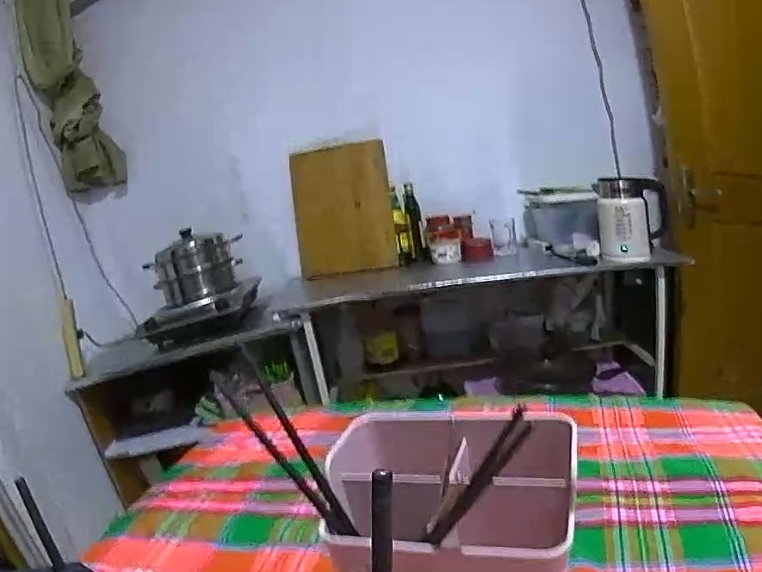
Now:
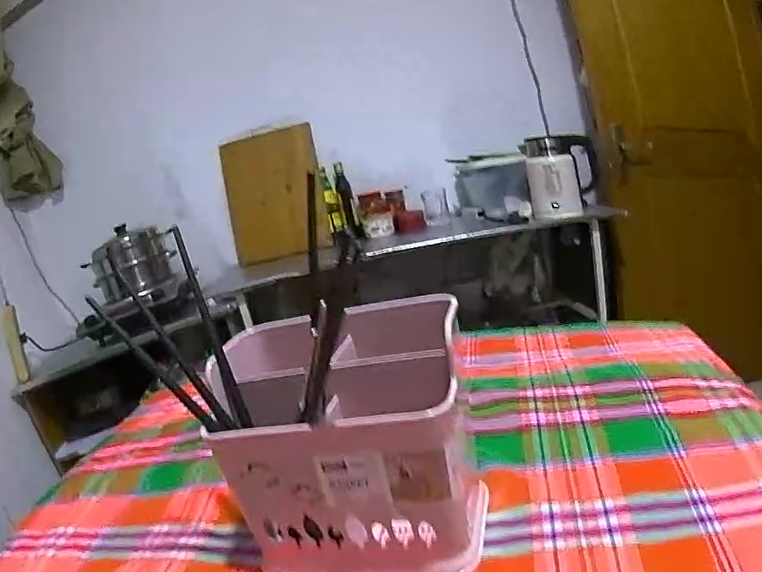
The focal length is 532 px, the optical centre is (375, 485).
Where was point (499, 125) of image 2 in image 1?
[569, 151]
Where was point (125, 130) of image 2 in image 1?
[193, 130]
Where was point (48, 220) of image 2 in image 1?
[110, 215]
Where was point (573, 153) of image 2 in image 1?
[645, 197]
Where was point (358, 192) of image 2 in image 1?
[427, 214]
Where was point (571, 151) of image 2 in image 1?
[643, 194]
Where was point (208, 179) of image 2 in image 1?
[276, 187]
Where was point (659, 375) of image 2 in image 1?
[731, 474]
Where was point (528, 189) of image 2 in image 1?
[597, 229]
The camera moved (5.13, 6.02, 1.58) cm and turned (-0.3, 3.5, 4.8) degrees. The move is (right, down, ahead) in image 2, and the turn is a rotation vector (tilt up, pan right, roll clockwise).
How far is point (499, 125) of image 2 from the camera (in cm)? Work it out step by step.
In image 1: (569, 151)
Lens distortion: too large to triangulate
Depth by eye ≈ 145.9 cm
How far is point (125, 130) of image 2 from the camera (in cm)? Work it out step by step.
In image 1: (193, 130)
Lens distortion: too large to triangulate
Depth by eye ≈ 134.3 cm
